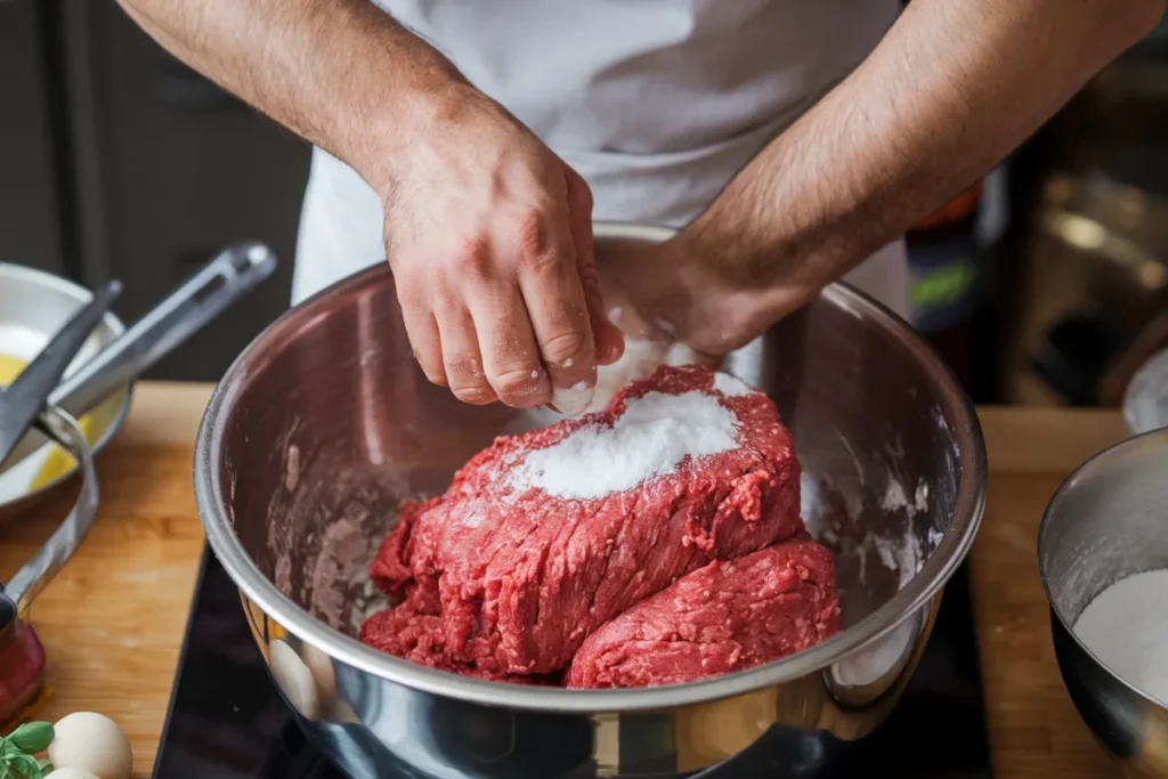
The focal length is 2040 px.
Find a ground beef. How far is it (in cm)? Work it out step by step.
Location: (573, 549)
Endpoints: (362, 630), (793, 454)
Size in the image = sqrt((793 - 362)^2 + (630 - 454)^2) = 466 px
Actual size: about 18.6 cm
Depth = focal length * actual size / size in the image = 2040 * 18.6 / 466 = 81.4 cm
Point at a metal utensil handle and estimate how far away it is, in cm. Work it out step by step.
Location: (165, 326)
Endpoints: (61, 407), (269, 249)
Size in the image = sqrt((269 - 61)^2 + (407 - 249)^2) = 261 px
Actual size: about 12.2 cm
Depth = focal length * actual size / size in the image = 2040 * 12.2 / 261 = 95.4 cm
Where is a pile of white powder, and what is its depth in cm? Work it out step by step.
Location: (633, 444)
Endpoints: (514, 486), (747, 390)
Size in the image = sqrt((747 - 514)^2 + (486 - 390)^2) = 252 px
Actual size: about 10.3 cm
Depth = focal length * actual size / size in the image = 2040 * 10.3 / 252 = 83.4 cm
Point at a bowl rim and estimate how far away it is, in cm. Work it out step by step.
Location: (597, 700)
Endpoints: (217, 554), (976, 526)
Size in the image = sqrt((976 - 217)^2 + (554 - 526)^2) = 760 px
Actual size: about 27.0 cm
Depth = focal length * actual size / size in the image = 2040 * 27.0 / 760 = 72.5 cm
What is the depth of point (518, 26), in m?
0.918
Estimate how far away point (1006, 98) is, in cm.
82.2
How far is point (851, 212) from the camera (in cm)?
85.5
